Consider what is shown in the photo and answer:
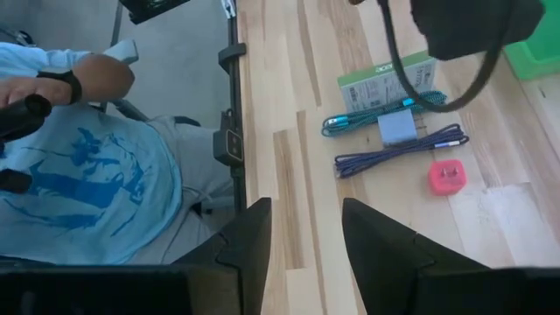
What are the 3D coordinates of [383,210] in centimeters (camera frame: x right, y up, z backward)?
(13.6, -6.7, -37.2)

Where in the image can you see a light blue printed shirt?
(87, 183)

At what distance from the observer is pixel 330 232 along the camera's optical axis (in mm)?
388

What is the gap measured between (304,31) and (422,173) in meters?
0.324

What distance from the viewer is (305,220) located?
0.405m

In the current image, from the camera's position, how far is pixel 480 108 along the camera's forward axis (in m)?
0.369

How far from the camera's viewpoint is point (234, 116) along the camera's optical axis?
50.4 cm

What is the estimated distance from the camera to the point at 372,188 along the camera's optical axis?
386 millimetres

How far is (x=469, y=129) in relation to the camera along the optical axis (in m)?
0.366

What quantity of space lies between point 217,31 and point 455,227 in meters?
1.838

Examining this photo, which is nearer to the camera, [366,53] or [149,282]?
[149,282]

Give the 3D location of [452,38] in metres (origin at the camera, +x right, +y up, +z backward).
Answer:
(0.114, 0.080, -0.185)

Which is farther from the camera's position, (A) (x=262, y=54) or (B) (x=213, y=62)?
(B) (x=213, y=62)

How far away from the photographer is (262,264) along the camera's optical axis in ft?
0.274

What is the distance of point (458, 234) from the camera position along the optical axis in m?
0.334

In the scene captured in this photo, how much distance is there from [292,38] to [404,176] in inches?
12.58

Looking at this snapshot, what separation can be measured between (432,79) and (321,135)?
16.6cm

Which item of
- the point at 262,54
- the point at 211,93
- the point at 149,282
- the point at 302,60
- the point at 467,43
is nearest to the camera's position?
the point at 149,282
